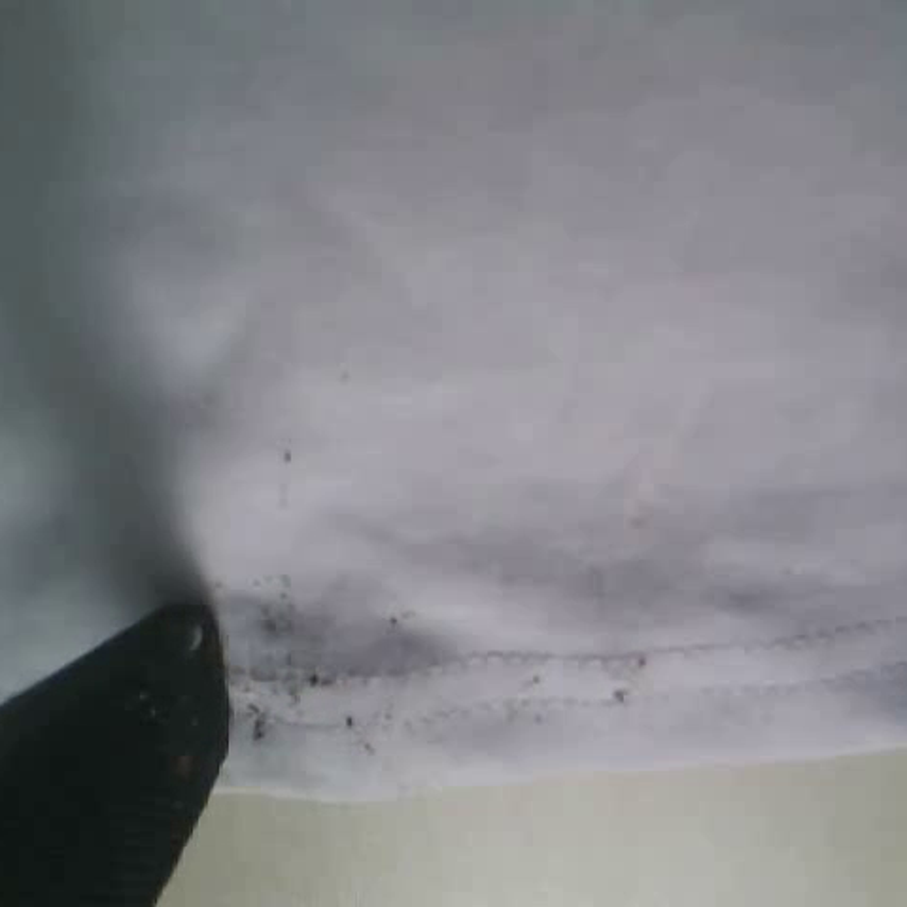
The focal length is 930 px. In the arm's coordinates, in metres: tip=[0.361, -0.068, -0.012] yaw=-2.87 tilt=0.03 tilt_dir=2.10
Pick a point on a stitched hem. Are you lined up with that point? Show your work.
Stitched hem: pixel (613, 690)
Where the gripper would land: (586, 659)
Offset right in the picture ~ 0.004 m
Offset up in the picture ~ -0.004 m
Picture right, in the arm's axes = (cos(yaw), sin(yaw)) = (cos(-2.87), sin(-2.87)) = (-0.963, -0.268)
Picture up, in the arm's axes = (-sin(yaw), cos(yaw)) = (0.268, -0.963)
Move = offset right * picture right + offset up * picture up = 0.004 * (-0.963, -0.268) + (-0.004) * (0.268, -0.963) = (-0.005, 0.003) m
Goal = tip + move = (0.361, -0.068) + (-0.005, 0.003) = (0.356, -0.065) m
Length of the move = sqrt((-0.005)**2 + 0.003**2) = 0.006 m
Lined up (within 0.02 m)? 0.006 < 0.02, so yes
